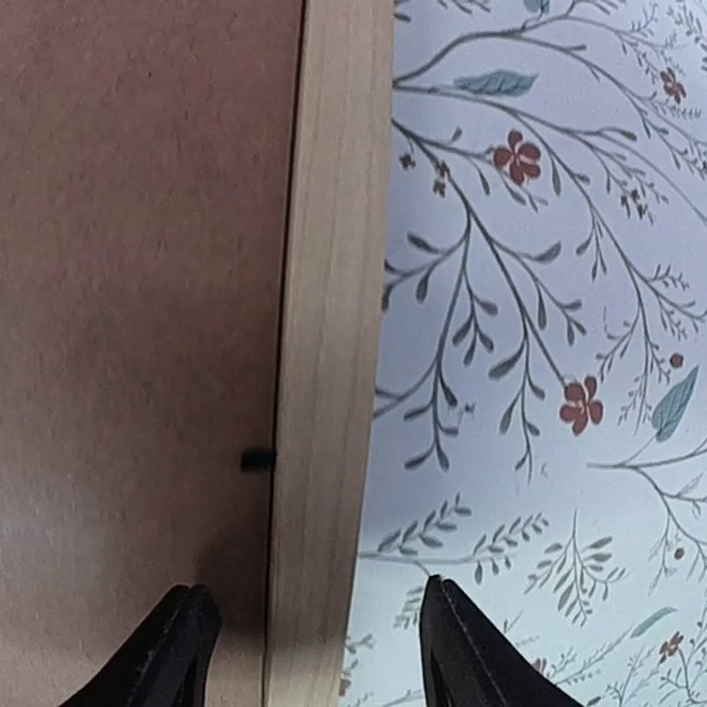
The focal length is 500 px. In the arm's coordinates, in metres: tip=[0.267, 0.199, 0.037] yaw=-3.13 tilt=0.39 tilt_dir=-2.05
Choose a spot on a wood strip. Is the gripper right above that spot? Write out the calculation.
Wood strip: at (343, 111)
Where the gripper would land: (309, 598)
Error right in the image ~ 0.008 m
Error up in the image ~ 0.097 m
Image right, in the arm's axes = (cos(yaw), sin(yaw)) = (cos(-3.13), sin(-3.13)) = (-1.000, -0.012)
Image up, in the arm's axes = (-sin(yaw), cos(yaw)) = (0.012, -1.000)
Move = error right * image right + error up * image up = 0.008 * (-1.000, -0.012) + 0.097 * (0.012, -1.000) = (-0.007, -0.097) m
Goal = tip + move = (0.267, 0.199) + (-0.007, -0.097) = (0.260, 0.102) m
Length of the move = sqrt((-0.007)**2 + (-0.097)**2) = 0.097 m
Lined up (within 0.02 m)? 0.097 >= 0.02, so no
